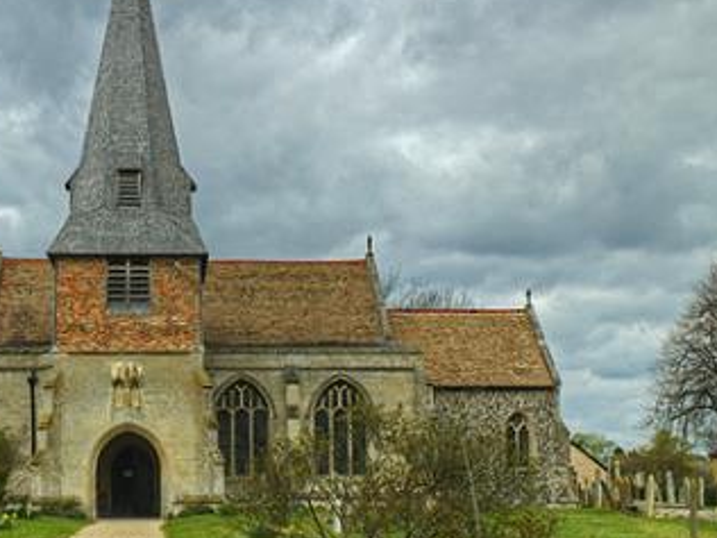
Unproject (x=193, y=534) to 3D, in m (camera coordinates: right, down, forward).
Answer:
(-3.06, 4.93, 21.02)

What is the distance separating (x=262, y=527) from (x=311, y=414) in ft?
41.3

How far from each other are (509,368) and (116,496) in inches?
487

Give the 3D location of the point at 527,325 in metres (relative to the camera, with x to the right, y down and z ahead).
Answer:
(5.18, 1.74, 35.81)

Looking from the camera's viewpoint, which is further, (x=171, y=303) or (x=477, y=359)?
(x=477, y=359)

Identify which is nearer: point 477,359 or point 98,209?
point 98,209

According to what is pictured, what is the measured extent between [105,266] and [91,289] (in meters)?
0.64

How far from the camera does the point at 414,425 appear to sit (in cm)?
1578

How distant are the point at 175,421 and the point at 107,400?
5.55 feet

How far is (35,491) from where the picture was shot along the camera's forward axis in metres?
26.1

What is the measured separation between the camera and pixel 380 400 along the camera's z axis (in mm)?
30450

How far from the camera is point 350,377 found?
30.6m

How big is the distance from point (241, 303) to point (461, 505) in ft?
68.9

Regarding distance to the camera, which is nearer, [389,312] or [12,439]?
[12,439]

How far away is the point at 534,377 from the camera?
112 feet

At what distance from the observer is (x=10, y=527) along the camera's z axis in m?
22.0

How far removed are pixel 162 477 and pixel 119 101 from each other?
368 inches

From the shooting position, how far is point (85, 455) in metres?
26.4

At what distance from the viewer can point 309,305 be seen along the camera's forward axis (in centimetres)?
3271

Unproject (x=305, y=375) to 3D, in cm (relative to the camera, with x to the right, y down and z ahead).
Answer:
(-144, 285, 3048)

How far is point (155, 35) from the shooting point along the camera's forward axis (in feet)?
94.4
